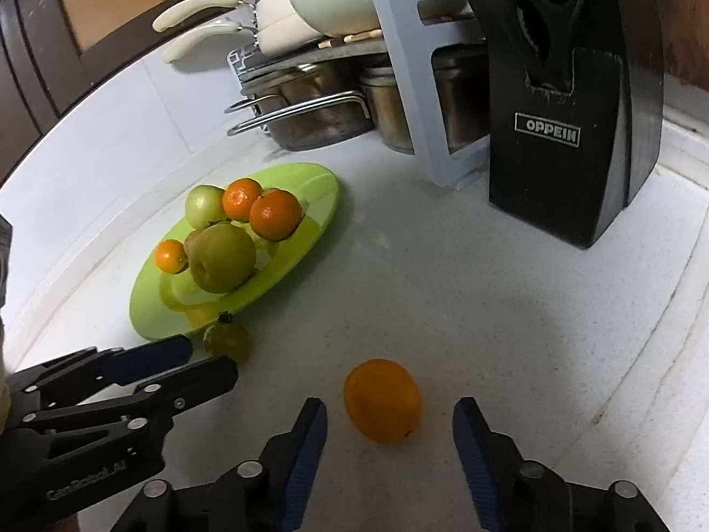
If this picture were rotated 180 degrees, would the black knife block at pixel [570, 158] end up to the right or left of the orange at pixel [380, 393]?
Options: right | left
left
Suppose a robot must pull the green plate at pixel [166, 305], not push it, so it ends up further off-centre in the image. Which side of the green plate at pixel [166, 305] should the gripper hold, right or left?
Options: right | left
left
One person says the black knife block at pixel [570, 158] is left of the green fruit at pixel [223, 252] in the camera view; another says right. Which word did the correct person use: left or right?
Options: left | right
right
